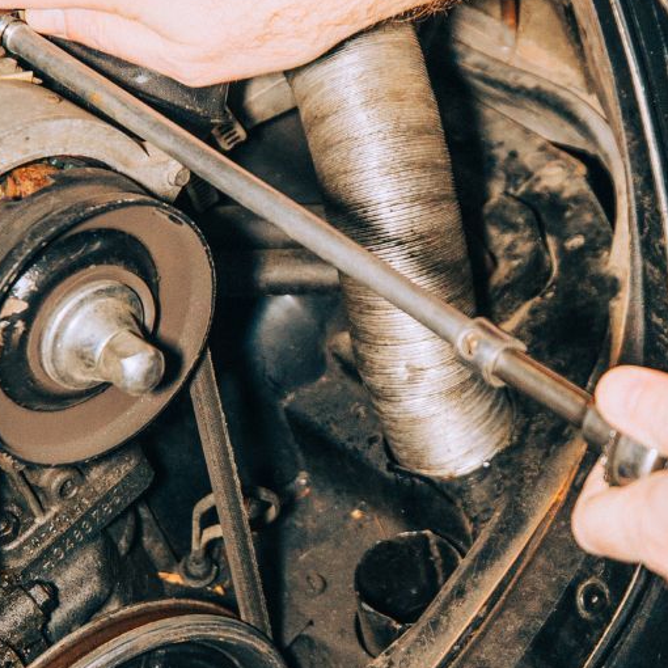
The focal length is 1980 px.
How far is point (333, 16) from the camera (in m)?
0.843
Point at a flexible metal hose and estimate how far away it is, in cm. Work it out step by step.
Position in the image: (410, 236)
Opposite edges: (359, 36), (448, 477)
Apparent size = sqrt((448 - 359)^2 + (477 - 36)^2) = 450 px
Physical size ≈ 20.0 cm
Depth = focal length * physical size / apparent size = 1980 * 20.0 / 450 = 88.0 cm
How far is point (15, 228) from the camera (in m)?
0.710
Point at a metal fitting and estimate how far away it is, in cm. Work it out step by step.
Position in the image: (102, 342)
Opposite edges: (53, 317), (164, 372)
Apparent size = sqrt((164 - 53)^2 + (372 - 317)^2) = 124 px
Physical size ≈ 4.7 cm
Depth = focal length * physical size / apparent size = 1980 * 4.7 / 124 = 75.0 cm
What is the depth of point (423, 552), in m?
0.899
